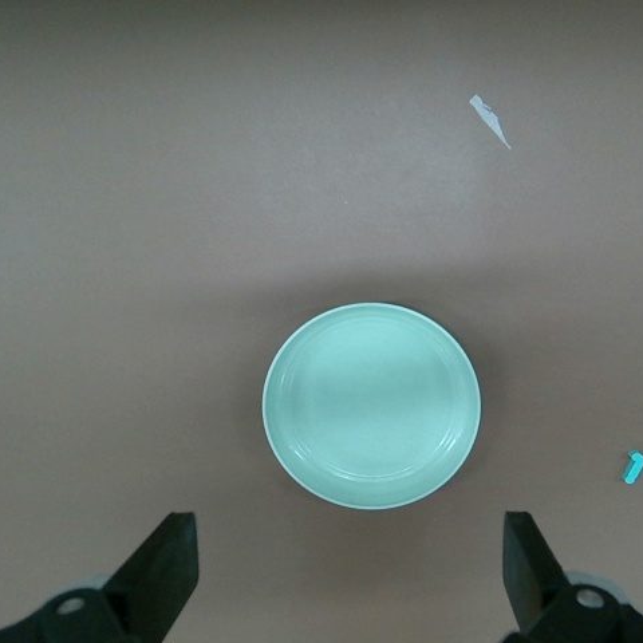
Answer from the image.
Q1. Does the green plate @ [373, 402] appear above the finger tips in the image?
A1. Yep.

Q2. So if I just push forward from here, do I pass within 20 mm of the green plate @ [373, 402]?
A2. Nope.

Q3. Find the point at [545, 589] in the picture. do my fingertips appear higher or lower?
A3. Higher.

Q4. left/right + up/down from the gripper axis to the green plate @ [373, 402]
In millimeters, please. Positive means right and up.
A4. -1, -38

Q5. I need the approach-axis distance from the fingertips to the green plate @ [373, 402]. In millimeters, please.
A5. 328

